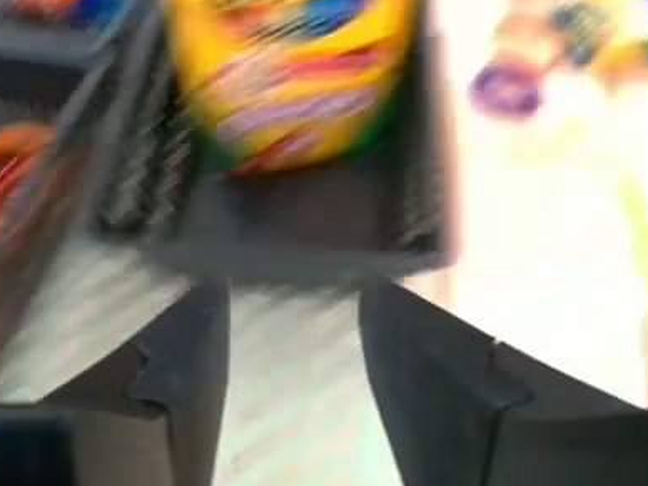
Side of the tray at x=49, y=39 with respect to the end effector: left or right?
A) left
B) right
A
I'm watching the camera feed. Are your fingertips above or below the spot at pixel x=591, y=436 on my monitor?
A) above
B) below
A
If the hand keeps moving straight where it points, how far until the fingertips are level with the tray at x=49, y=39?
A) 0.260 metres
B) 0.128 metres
B
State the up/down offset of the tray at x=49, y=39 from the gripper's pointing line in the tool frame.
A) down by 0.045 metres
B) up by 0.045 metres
B
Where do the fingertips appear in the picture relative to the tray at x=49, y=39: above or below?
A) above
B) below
B
